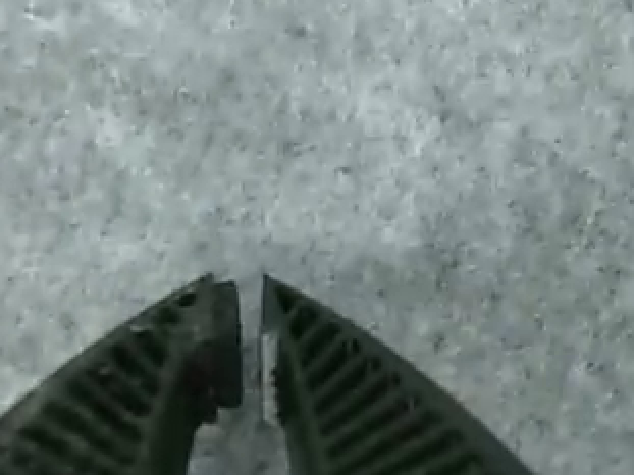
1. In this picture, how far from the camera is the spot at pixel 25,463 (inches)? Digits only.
3.7
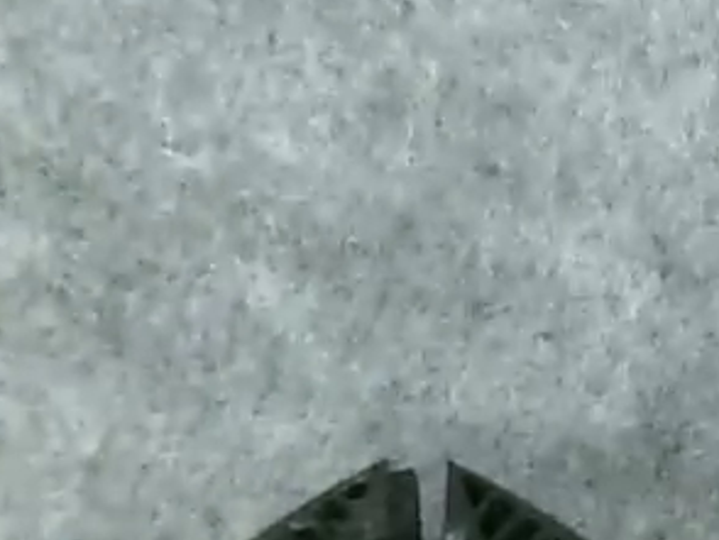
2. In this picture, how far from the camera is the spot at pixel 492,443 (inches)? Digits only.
5.3
